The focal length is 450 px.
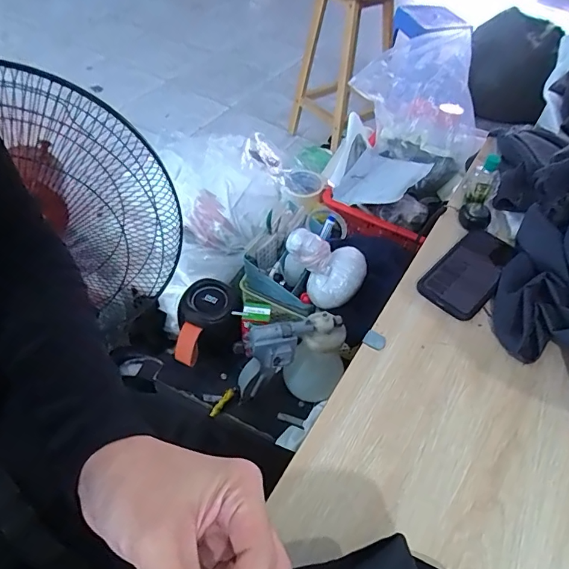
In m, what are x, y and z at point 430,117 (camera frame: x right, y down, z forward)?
(0.366, -0.413, 1.130)

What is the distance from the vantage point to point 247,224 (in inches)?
52.18

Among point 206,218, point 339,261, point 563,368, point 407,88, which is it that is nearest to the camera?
point 563,368

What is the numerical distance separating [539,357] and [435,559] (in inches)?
9.92

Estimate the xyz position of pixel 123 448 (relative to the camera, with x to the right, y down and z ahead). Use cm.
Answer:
(-9.6, 9.8, 27.1)

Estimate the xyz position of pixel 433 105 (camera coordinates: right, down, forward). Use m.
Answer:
(0.373, -0.444, 1.134)

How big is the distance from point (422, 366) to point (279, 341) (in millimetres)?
278

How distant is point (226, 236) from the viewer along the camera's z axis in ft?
4.37

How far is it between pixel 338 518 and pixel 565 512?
0.692ft

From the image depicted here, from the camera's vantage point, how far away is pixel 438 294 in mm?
532

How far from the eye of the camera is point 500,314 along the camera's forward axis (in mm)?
518

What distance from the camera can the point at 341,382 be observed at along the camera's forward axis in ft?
1.55

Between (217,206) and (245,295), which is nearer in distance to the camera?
(245,295)

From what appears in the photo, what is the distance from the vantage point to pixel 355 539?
14.42 inches

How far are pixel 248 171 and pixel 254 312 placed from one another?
74.4cm

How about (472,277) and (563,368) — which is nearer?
(563,368)

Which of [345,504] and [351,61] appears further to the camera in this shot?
[351,61]

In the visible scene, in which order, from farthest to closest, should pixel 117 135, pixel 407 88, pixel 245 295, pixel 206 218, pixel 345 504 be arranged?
pixel 206 218, pixel 407 88, pixel 245 295, pixel 117 135, pixel 345 504

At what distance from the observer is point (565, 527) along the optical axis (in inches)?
14.84

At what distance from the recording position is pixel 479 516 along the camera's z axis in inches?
15.01

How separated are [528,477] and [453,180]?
2.474ft

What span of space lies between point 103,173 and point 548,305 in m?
0.64

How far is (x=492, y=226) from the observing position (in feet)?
2.04
